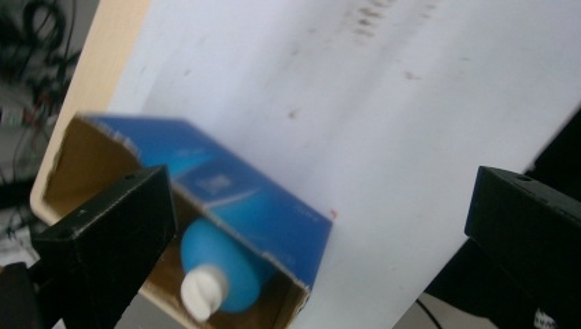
<question>Figure out whether the white cap located at [203, 291] or the spot at [106, 125] is nearer the camera.</question>
<answer>The white cap located at [203, 291]</answer>
<question>whats closer to the camera the spot at [350, 167] or the spot at [269, 229]</question>
<answer>The spot at [269, 229]</answer>
<question>How far are the white cap located at [203, 291] and the blue bottle located at [224, 263] from each other? Report lengths in cm.</question>
<answer>Approx. 2.9 centimeters</answer>
<question>Work out how far the spot at [373, 156] is from the camera's viewpoint. Report lengths in cm.</question>
<answer>Approx. 36.0 centimeters</answer>
<question>Is the camera more than 10 centimeters away from the blue bottle located at [224, 263]?</question>
<answer>Yes</answer>
<question>Say how far the spot at [269, 229] is from the spot at [373, 156]. Report lengths in cm.</question>
<answer>Approx. 16.5 centimeters</answer>
<question>how far away is the spot at [303, 155] from the camera in this shot
Report lengths in cm.</question>
<answer>Approx. 37.9 centimeters</answer>
